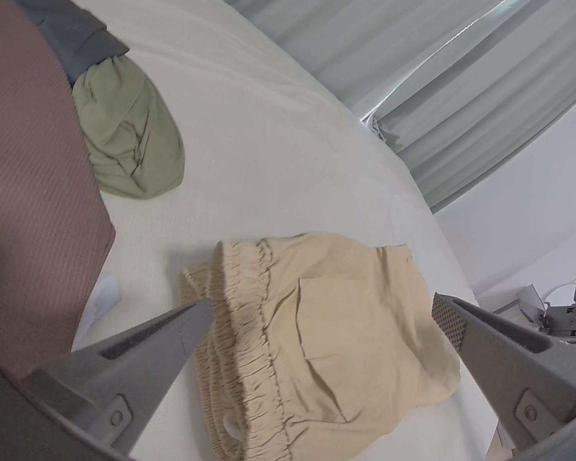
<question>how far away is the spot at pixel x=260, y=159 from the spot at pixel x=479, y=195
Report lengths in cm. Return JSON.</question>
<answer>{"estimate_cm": 221.7}</answer>
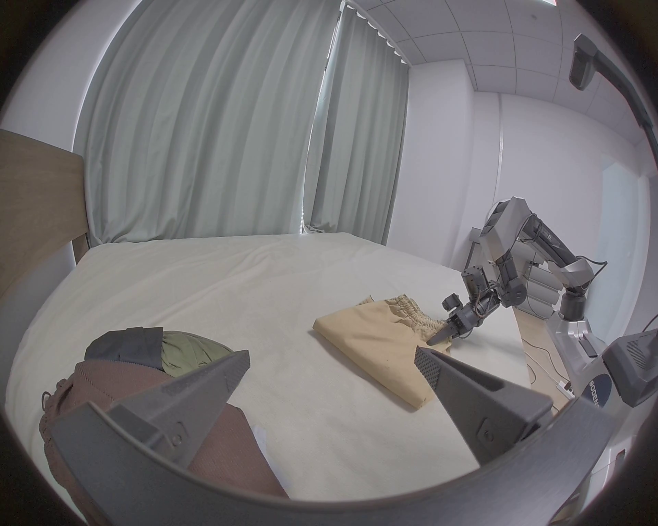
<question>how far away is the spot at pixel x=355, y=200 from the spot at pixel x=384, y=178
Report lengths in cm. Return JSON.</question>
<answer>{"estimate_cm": 55.9}</answer>
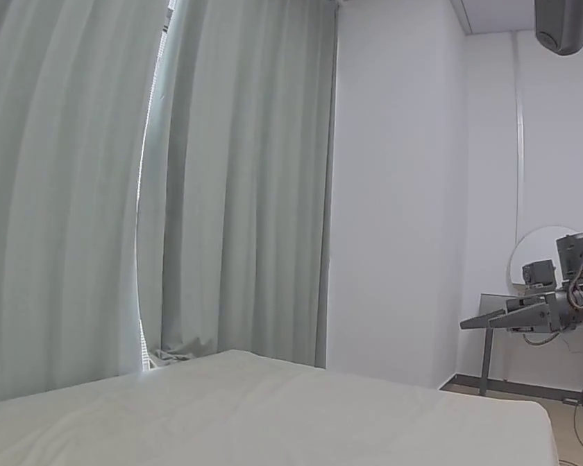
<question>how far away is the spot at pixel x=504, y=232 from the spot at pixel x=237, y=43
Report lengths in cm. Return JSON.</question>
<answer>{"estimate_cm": 215.7}</answer>
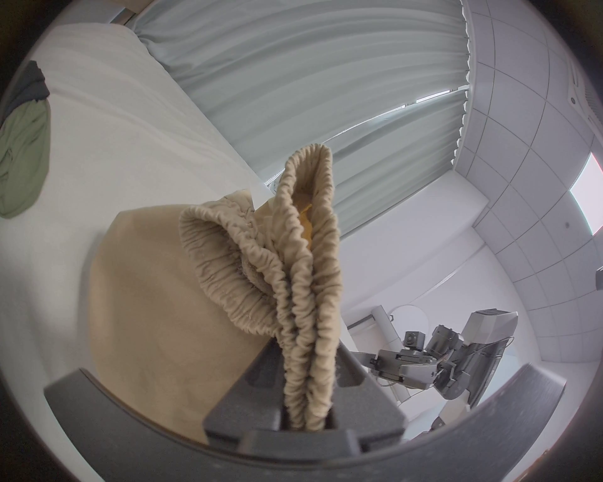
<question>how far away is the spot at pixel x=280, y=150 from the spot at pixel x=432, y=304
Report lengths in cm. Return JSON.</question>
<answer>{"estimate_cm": 284.4}</answer>
